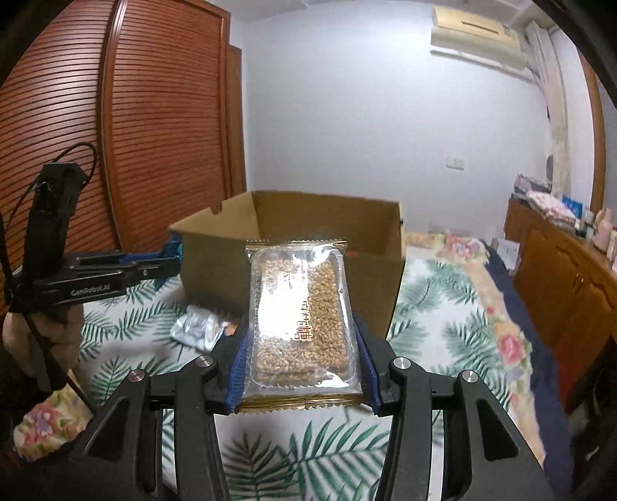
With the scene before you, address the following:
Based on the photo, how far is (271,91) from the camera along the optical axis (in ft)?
6.00

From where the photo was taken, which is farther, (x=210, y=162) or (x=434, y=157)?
(x=434, y=157)

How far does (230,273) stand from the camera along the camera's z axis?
0.924 feet

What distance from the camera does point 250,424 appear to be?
17.6 cm

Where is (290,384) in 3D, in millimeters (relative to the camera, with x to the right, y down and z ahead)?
(-4, 50, 83)

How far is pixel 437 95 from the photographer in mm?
1367

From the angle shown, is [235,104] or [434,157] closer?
[434,157]

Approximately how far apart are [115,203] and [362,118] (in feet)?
6.05

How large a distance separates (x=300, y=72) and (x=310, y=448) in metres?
2.35

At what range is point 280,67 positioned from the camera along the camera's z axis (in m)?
1.69

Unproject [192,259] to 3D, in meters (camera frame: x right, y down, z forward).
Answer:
(-0.150, 0.005, 0.299)

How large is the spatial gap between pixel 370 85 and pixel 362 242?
181.8 centimetres

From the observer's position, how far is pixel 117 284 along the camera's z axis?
0.13 metres

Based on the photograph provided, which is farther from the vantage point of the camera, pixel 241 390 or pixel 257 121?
pixel 257 121

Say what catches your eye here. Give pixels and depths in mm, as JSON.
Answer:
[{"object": "box", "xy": [216, 262], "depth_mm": 282}, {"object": "slatted wooden door", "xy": [162, 127], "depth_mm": 765}]

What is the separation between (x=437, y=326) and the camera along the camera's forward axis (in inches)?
11.02

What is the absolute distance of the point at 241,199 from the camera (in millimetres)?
456

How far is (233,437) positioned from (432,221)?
2.14 metres
